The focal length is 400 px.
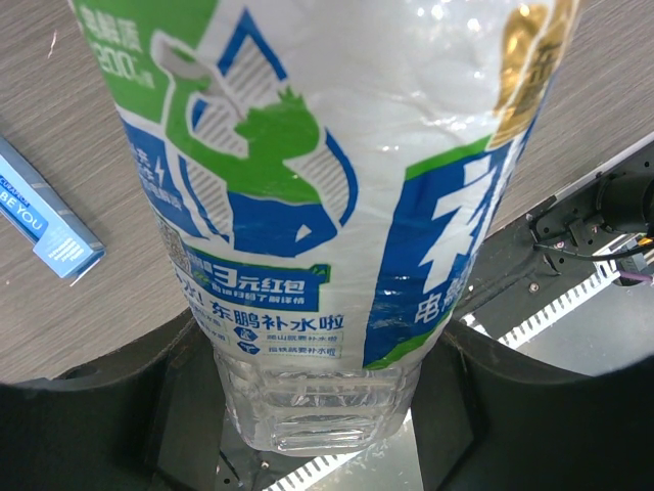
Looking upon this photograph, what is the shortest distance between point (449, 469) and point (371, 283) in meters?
0.05

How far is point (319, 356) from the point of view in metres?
0.09

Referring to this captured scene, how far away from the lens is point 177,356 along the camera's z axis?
0.291ft

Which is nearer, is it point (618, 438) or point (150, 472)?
point (618, 438)

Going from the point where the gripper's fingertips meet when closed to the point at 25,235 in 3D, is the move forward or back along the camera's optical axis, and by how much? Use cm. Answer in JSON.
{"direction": "forward", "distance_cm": 20.5}

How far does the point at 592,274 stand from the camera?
0.46 metres

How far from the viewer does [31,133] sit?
36.0 centimetres

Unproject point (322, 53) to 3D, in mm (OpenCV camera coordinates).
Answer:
(-1, -23, 47)

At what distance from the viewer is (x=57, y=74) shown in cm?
35.8

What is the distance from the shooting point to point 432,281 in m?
0.07

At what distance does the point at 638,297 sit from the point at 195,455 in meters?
0.55

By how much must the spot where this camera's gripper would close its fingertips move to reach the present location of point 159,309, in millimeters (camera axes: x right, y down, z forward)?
(-162, 42, 244)

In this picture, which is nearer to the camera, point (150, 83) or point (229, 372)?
point (150, 83)

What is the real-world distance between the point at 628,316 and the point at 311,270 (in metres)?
0.55

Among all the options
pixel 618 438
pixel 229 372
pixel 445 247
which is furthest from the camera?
pixel 229 372

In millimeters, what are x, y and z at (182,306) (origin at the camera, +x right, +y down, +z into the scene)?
(-144, 58, 397)

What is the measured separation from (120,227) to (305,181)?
376mm

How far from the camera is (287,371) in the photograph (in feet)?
0.31

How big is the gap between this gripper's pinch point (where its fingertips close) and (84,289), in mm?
327

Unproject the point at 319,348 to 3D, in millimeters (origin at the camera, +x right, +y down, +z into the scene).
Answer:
(-2, 22, 87)

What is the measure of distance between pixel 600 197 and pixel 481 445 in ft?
1.51

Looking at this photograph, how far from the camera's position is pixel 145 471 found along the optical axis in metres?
0.07

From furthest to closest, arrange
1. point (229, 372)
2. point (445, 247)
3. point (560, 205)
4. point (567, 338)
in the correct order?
point (567, 338), point (560, 205), point (229, 372), point (445, 247)

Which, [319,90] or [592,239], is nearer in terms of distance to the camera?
[319,90]

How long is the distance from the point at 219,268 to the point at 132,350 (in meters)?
0.04

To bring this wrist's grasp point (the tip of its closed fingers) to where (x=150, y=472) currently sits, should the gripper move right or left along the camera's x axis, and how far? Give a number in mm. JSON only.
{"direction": "left", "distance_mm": 30}

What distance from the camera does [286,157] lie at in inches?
2.17
